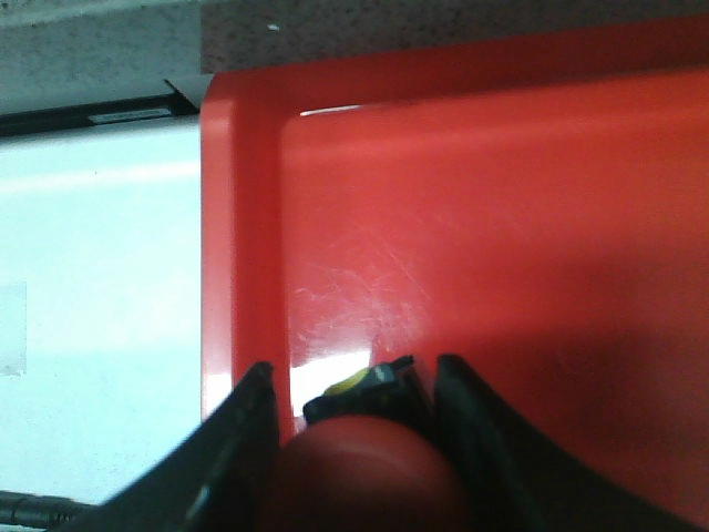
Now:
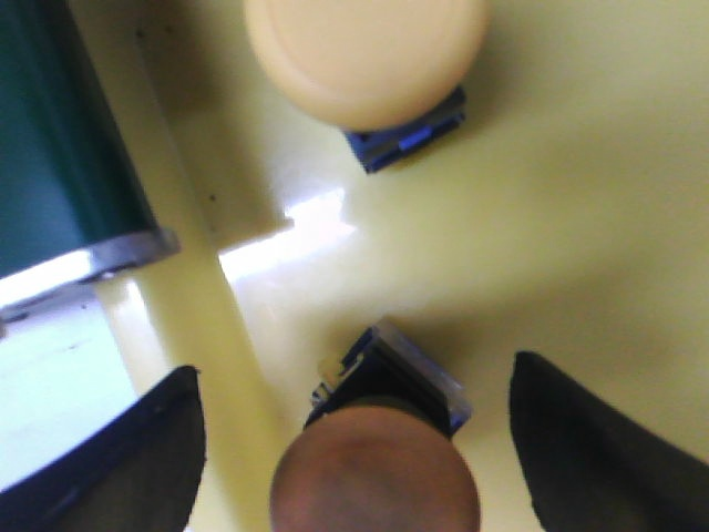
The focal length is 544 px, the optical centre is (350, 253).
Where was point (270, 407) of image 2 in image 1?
out of view
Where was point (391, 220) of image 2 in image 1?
out of view
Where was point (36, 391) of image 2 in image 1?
out of view
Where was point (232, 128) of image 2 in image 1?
out of view
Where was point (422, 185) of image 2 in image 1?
out of view
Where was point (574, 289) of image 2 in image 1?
out of view
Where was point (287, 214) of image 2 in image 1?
out of view
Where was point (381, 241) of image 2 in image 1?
out of view
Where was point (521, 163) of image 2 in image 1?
out of view
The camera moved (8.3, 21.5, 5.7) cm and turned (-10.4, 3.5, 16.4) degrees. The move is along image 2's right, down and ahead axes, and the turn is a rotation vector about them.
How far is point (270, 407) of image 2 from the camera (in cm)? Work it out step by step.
In image 1: out of view, so can't triangulate
Depth by eye ≈ 17.6 cm
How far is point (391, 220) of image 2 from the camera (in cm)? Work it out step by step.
In image 1: out of view, so can't triangulate
Depth by eye ≈ 16.8 cm
